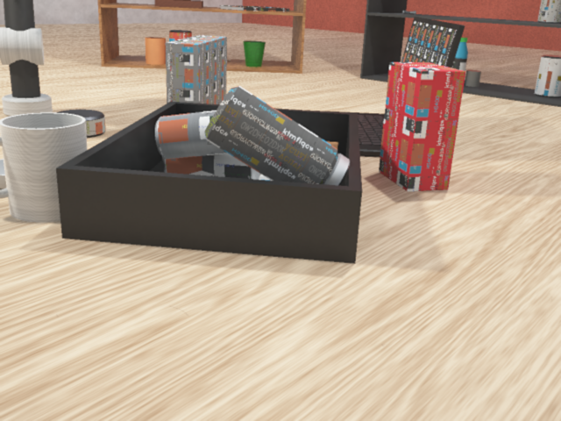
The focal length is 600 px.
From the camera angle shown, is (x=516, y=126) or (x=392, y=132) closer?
(x=392, y=132)

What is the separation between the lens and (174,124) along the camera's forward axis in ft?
2.36

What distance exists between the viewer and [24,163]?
0.63 meters

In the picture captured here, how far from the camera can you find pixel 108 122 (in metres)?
1.14

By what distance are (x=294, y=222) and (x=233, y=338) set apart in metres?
0.16

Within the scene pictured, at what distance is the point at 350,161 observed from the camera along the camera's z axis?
0.66 metres

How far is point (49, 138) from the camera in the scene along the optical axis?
0.62 meters

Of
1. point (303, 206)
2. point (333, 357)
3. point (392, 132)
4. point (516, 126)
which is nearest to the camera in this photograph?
point (333, 357)

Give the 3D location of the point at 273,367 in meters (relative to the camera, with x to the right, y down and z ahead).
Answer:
(-0.005, 0.110, 0.418)

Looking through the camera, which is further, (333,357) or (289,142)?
(289,142)

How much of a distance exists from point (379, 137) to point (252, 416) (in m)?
0.77

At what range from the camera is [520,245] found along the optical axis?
65.0cm

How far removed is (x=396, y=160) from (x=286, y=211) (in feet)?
1.03

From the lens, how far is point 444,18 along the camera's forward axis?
1697mm

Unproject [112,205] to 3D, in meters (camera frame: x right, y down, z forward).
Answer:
(-0.167, -0.005, 0.593)

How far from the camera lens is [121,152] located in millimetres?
725

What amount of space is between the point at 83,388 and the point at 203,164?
1.377ft
